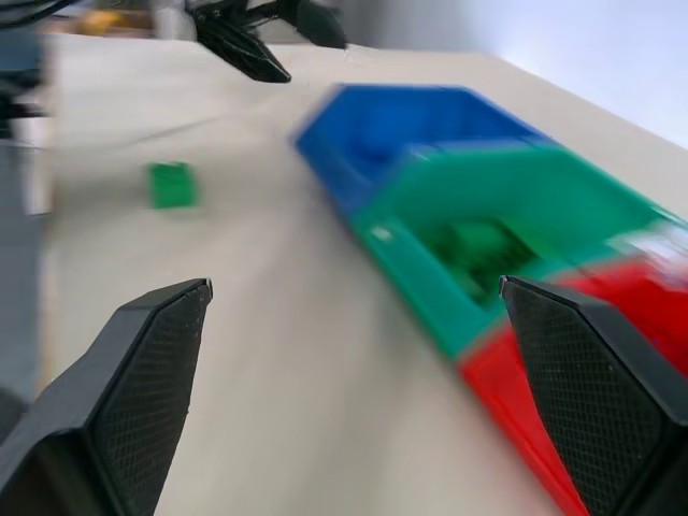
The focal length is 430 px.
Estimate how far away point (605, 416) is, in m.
0.07
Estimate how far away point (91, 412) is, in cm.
5.4
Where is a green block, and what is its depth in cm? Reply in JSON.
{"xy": [171, 185], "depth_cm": 31.2}
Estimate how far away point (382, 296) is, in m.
0.27
